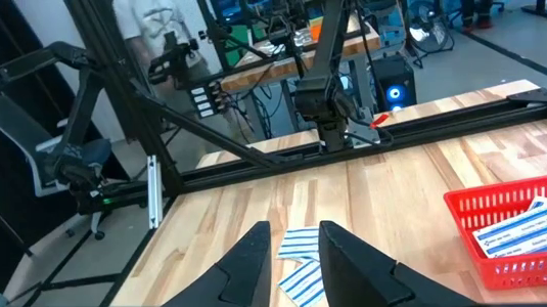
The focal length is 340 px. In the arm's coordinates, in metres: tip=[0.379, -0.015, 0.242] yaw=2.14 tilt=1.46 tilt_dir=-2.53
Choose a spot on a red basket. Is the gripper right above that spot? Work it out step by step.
Red basket: at (482, 205)
Going straight down, the gripper lands: below the image
Error right in the image ~ 0.182 m
Error up in the image ~ 0.247 m
Image right, in the arm's axes = (cos(yaw), sin(yaw)) = (cos(2.14), sin(2.14)) = (-0.539, 0.842)
Image up, in the arm's axes = (-sin(yaw), cos(yaw)) = (-0.842, -0.539)
Move = error right * image right + error up * image up = 0.182 * (-0.539, 0.842) + 0.247 * (-0.842, -0.539) = (-0.306, 0.020) m
New position = tip + move = (0.379, -0.015) + (-0.306, 0.020) = (0.073, 0.005) m
Distance to move = sqrt((-0.306)**2 + 0.020**2) = 0.307 m
Lined up (within 0.02 m)? 0.307 >= 0.02, so no
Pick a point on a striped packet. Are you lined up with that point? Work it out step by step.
Striped packet: at (303, 287)
Going straight down, the gripper lands: below the image
Error right in the image ~ -0.051 m
Error up in the image ~ 0.224 m
Image right, in the arm's axes = (cos(yaw), sin(yaw)) = (cos(2.14), sin(2.14)) = (-0.539, 0.842)
Image up, in the arm's axes = (-sin(yaw), cos(yaw)) = (-0.842, -0.539)
Move = error right * image right + error up * image up = -0.051 * (-0.539, 0.842) + 0.224 * (-0.842, -0.539) = (-0.161, -0.164) m
New position = tip + move = (0.379, -0.015) + (-0.161, -0.164) = (0.218, -0.179) m
Distance to move = sqrt((-0.161)**2 + (-0.164)**2) = 0.230 m
Lined up (within 0.02 m)? 0.230 >= 0.02, so no
